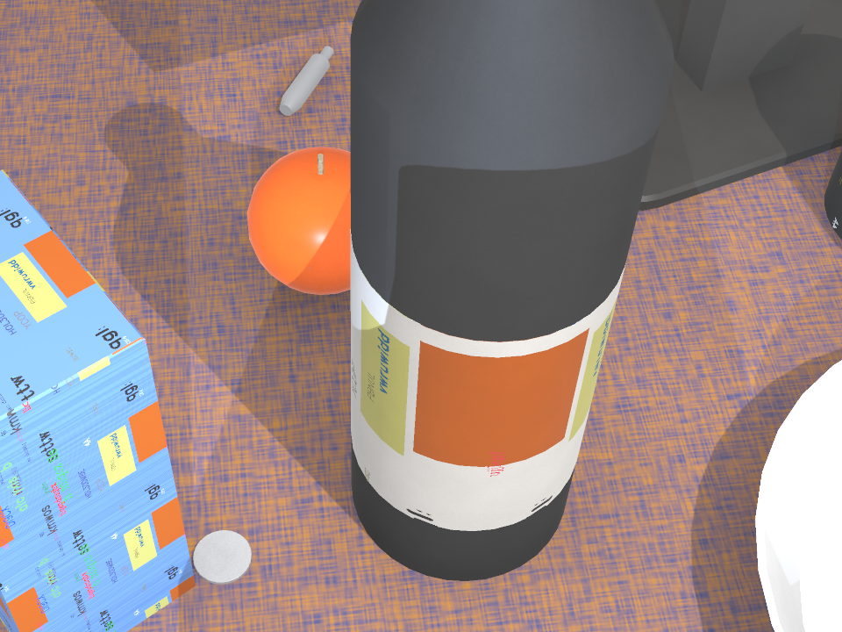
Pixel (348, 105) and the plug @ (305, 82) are 2.5 cm apart.
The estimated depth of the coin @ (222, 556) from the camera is 52.0 cm.
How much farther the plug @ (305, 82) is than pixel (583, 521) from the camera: 13.7 cm.
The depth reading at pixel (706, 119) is 67.0 cm.
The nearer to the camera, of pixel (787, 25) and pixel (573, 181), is pixel (573, 181).
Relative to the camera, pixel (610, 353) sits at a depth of 59.1 cm.
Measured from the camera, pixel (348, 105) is 68.1 cm away.
